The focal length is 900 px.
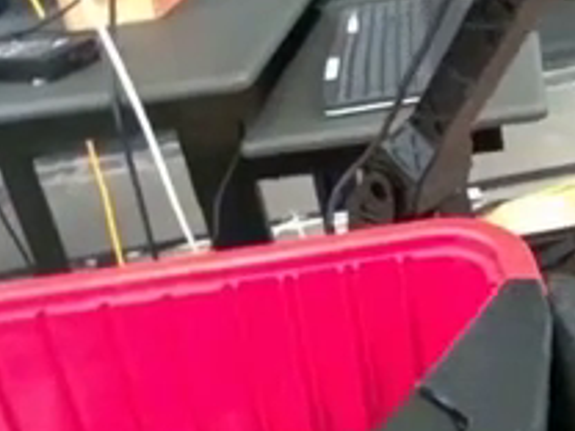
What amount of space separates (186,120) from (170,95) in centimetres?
3.5

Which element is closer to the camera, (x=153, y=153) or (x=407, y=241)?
(x=407, y=241)

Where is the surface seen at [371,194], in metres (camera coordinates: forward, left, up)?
(0.758, -0.073, 0.018)

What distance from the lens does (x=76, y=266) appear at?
259.7 centimetres

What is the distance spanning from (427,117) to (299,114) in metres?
0.423

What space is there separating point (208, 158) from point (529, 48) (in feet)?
1.498

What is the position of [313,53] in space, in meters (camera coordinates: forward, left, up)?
(1.269, -0.040, 0.229)

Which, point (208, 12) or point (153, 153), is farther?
point (208, 12)

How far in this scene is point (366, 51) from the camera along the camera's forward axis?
3.987ft

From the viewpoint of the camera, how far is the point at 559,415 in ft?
0.278

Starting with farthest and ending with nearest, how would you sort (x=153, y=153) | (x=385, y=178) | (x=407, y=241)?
1. (x=153, y=153)
2. (x=385, y=178)
3. (x=407, y=241)

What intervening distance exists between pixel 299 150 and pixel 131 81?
0.673 ft

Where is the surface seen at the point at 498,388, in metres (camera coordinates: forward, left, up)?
(0.072, -0.017, -0.014)

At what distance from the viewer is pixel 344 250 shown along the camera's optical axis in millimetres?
493

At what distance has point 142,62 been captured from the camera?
45.41 inches

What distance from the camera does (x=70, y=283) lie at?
51.0cm

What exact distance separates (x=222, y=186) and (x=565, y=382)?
1022 millimetres

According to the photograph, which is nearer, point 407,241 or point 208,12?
point 407,241

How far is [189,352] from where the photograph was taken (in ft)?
1.691

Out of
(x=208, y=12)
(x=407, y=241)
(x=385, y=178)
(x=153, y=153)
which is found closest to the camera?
(x=407, y=241)

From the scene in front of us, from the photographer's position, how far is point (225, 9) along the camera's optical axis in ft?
4.340

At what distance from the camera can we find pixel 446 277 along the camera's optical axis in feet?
1.600

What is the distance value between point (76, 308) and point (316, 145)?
55.8 centimetres
